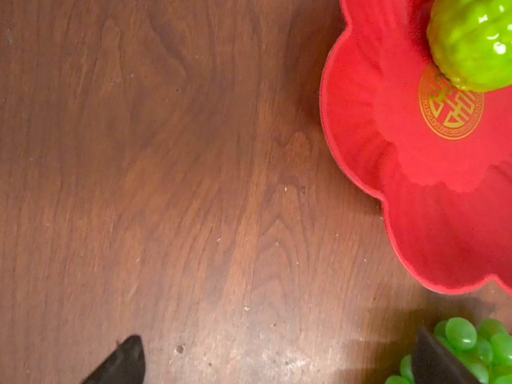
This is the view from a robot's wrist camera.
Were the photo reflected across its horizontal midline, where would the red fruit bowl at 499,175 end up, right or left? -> right
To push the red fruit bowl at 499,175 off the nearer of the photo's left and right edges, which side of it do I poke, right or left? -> left
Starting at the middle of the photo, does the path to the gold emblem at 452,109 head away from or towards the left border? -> away from
